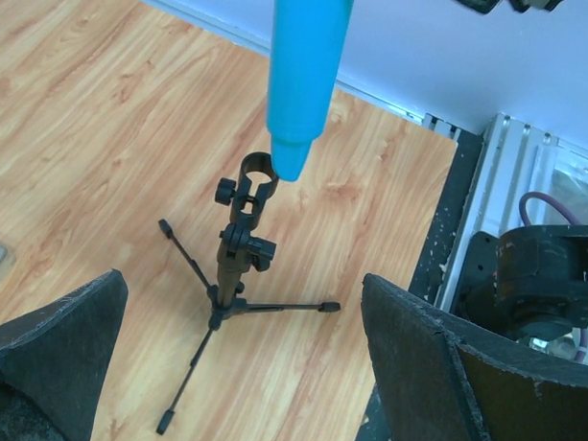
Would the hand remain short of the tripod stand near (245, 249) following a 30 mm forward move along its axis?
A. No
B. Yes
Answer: B.
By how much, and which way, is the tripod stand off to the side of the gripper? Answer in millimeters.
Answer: 1 mm right
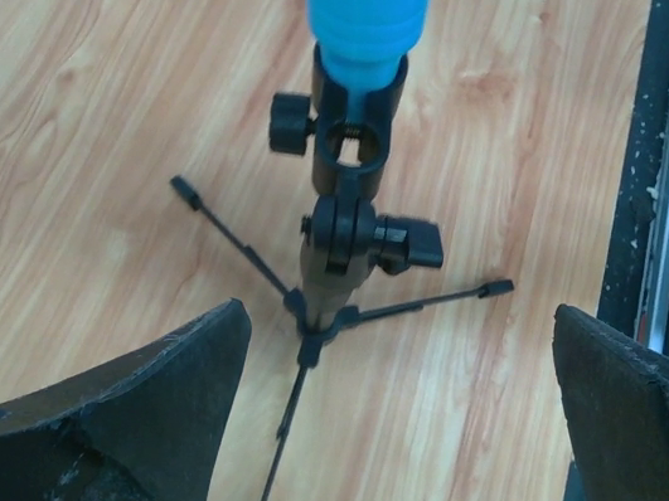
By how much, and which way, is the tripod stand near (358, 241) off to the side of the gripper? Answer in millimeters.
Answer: 10 mm left
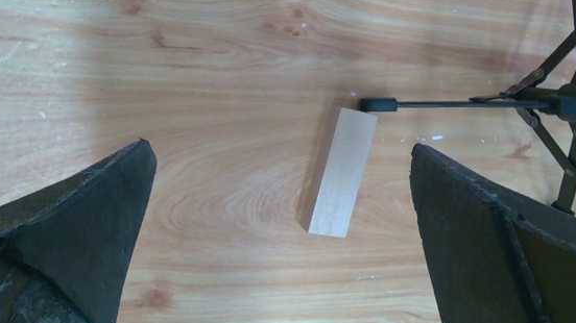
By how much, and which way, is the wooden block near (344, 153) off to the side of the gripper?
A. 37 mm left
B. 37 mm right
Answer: B.
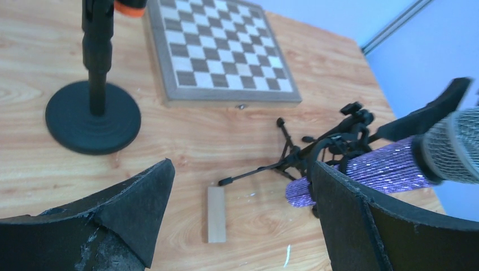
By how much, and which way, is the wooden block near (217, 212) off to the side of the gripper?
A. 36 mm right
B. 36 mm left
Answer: B.
